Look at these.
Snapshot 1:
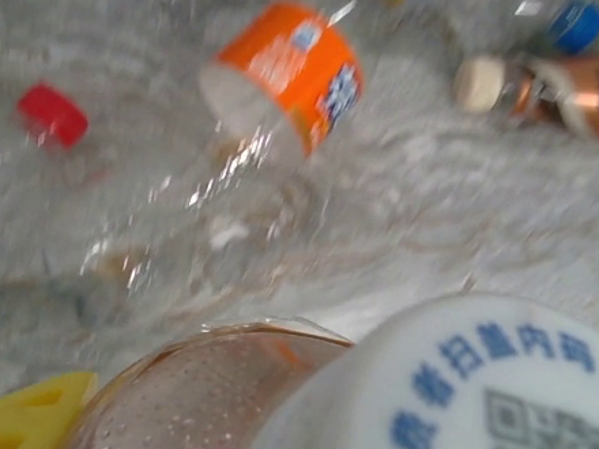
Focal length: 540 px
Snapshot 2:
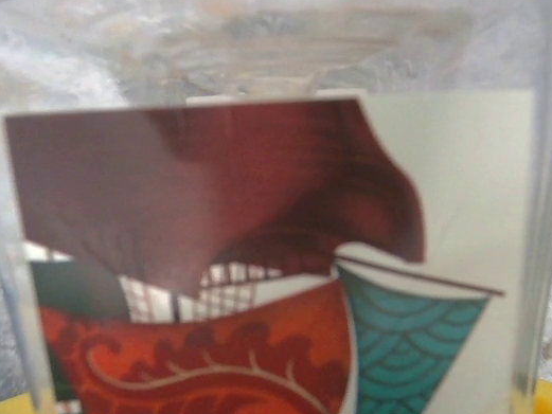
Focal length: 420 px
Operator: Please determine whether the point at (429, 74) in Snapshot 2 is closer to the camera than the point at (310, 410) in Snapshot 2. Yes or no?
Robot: No
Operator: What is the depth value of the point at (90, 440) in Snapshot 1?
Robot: 64 mm
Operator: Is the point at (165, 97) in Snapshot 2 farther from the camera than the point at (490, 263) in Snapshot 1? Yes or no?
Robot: No
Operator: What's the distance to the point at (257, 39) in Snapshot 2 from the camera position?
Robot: 100 mm
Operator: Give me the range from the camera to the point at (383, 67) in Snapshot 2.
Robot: 105 mm
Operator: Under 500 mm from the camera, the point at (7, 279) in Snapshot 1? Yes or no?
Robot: Yes
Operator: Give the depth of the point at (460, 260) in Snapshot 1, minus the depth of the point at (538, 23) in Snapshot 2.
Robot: 223 mm
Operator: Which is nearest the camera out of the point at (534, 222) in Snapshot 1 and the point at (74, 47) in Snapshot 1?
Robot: The point at (74, 47) in Snapshot 1
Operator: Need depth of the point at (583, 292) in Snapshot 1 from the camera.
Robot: 350 mm
